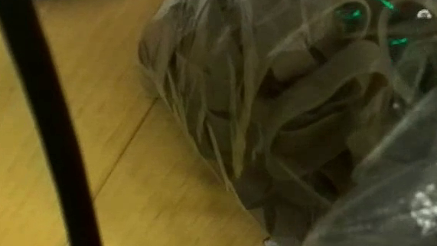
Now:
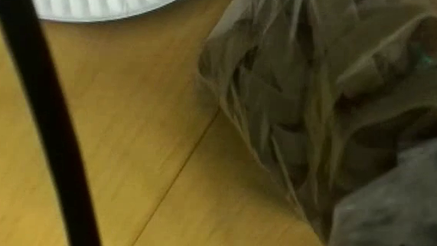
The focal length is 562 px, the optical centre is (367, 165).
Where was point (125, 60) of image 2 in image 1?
[62, 38]
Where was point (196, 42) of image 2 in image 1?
[134, 22]
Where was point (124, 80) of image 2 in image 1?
[62, 59]
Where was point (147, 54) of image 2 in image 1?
[85, 33]
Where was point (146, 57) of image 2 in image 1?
[84, 36]
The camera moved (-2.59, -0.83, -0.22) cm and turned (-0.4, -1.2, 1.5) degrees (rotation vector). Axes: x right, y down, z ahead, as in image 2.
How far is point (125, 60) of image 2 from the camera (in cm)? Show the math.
Same point in image 1: (62, 38)
Lens distortion: small
With the camera's turn undone = (62, 38) rotated by (0.4, 1.2, -1.5) degrees = (73, 43)
Parallax in x = 73 - 125 = -52 px
Pixels from centre = 73 - 367 = -294 px
Depth = (focal length × move right - pixels from centre × move ahead) / parallax = (562 × (-2.59) - (-294) × (-0.22)) / (-52) = (-1455.58 - 64.68) / (-52) = -1520.26 / (-52) = 29.2 cm
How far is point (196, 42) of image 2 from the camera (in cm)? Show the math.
Same point in image 1: (134, 22)
Lens distortion: small
With the camera's turn undone = (134, 22) rotated by (0.4, 1.2, -1.5) degrees = (144, 25)
Parallax in x = 144 - 196 = -52 px
Pixels from centre = 144 - 367 = -223 px
Depth = (focal length × move right - pixels from centre × move ahead) / parallax = (562 × (-2.59) - (-223) × (-0.22)) / (-52) = (-1455.58 - 49.06) / (-52) = -1504.64 / (-52) = 28.9 cm
